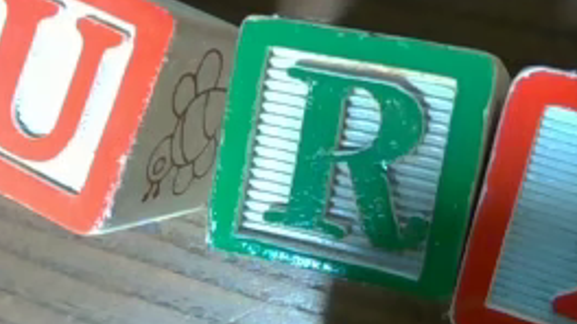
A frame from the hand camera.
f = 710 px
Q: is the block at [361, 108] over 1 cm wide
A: yes
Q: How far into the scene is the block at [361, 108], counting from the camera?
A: approx. 8.0 cm
